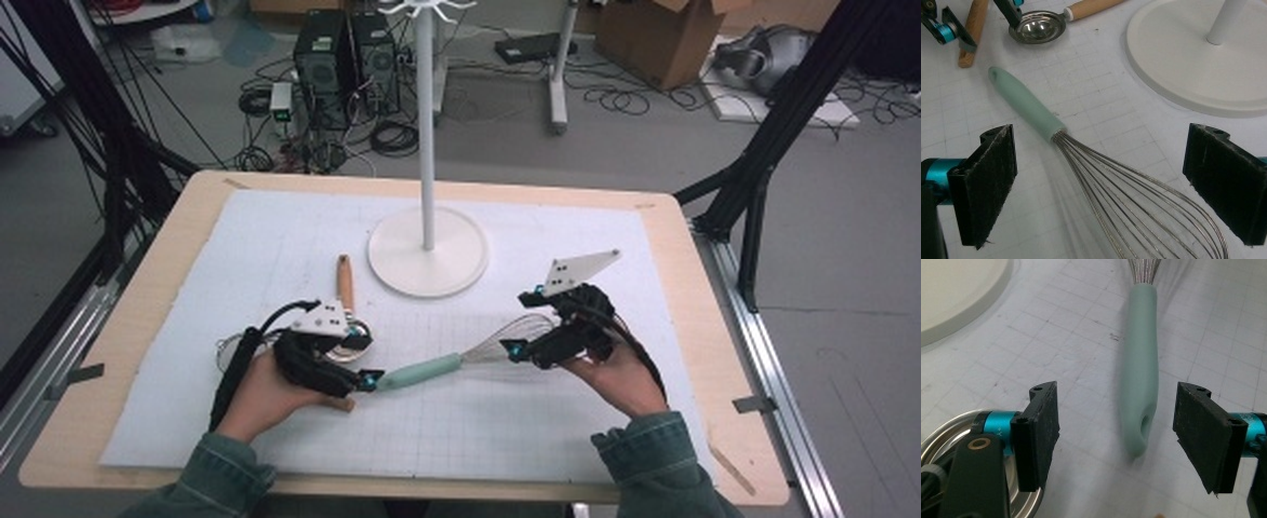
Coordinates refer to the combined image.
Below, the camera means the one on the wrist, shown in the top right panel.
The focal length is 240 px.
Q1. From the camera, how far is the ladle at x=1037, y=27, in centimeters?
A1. About 30 cm from the camera.

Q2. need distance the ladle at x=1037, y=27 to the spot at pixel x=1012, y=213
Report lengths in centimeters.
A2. Somewhere around 23 cm.

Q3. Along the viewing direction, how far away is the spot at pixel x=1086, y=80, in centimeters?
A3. Roughly 27 cm.

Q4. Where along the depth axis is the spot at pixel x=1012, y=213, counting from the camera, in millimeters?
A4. I'd say 190 mm.

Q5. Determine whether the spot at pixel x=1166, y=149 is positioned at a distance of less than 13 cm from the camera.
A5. no

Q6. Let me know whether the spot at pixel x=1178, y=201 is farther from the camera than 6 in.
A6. yes

